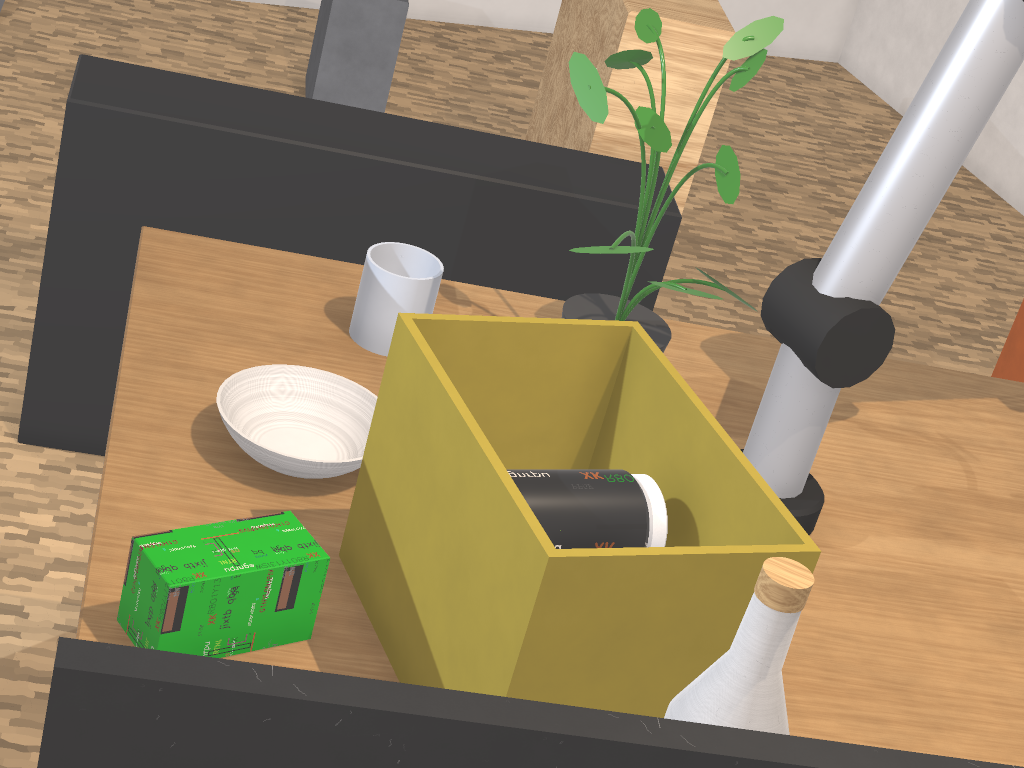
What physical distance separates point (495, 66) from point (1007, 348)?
2.026 metres

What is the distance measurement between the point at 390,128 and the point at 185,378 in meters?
1.191

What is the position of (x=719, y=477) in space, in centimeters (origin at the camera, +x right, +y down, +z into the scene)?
(14.7, 6.6, 139.1)

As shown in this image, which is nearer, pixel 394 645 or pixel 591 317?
pixel 394 645

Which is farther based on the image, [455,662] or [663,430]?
[663,430]

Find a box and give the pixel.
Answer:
[223,586]

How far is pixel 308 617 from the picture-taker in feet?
4.665

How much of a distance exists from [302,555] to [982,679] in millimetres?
590

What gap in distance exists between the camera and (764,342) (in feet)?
6.771

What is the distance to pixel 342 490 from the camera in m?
1.620

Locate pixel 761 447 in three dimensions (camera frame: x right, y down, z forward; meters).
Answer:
(0.217, 0.055, 1.702)

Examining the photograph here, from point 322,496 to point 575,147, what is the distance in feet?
5.098

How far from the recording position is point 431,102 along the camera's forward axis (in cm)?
453.2

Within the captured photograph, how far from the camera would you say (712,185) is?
451.2 cm

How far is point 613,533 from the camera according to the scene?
137.7 cm

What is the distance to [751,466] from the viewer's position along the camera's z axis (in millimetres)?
1364

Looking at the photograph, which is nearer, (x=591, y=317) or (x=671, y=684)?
(x=671, y=684)

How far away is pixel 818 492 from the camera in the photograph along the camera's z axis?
174.0 cm
